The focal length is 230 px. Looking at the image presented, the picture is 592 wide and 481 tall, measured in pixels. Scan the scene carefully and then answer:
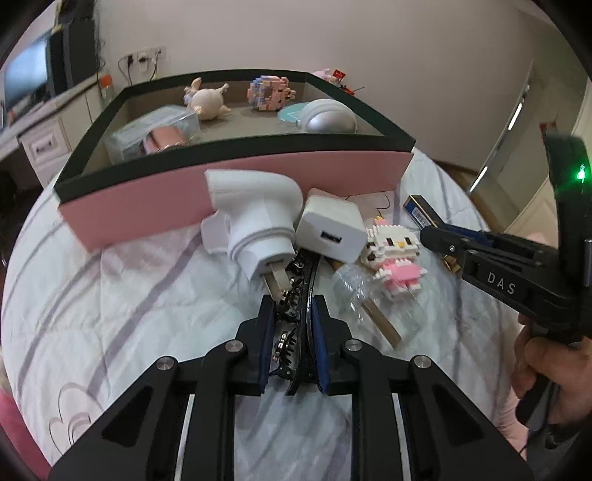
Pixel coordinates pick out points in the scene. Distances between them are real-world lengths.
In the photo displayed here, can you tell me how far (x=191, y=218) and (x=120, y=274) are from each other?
0.06 meters

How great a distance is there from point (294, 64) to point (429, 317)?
4.669 ft

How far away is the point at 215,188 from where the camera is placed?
3.90 inches

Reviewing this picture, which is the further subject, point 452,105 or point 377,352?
point 452,105

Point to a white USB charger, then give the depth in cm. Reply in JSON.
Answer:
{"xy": [329, 233], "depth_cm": 12.3}

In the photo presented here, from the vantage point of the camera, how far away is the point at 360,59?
3.448 feet

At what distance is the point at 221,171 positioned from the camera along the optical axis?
0.10m

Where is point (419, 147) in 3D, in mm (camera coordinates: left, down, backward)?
(-1207, -904, -1761)

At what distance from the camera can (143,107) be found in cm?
22.4

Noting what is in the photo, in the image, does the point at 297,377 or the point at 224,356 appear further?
the point at 297,377

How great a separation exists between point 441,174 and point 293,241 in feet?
0.91

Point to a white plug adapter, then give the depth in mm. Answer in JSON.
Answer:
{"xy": [255, 229], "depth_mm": 105}

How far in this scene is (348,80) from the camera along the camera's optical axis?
1.18 meters

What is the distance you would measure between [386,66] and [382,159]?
5.174ft

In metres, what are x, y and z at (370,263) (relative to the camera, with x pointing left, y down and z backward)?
(-0.048, 0.012, -0.132)

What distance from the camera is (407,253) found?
13.4 cm

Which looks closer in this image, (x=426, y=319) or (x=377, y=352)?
(x=377, y=352)

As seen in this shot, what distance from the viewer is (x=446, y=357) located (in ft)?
0.36

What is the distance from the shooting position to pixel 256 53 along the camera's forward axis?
0.93 m

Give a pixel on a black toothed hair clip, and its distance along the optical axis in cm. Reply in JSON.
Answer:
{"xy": [296, 296], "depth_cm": 11.8}
